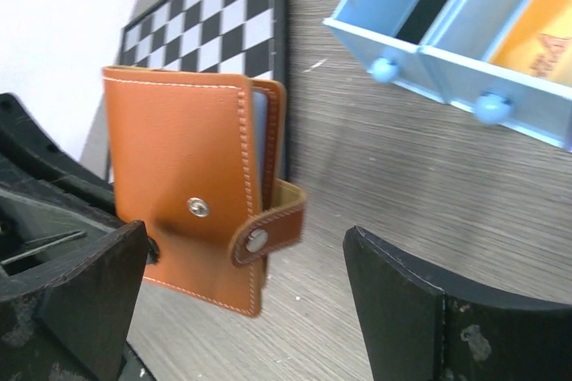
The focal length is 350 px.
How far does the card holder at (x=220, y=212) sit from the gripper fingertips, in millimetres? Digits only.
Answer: 18
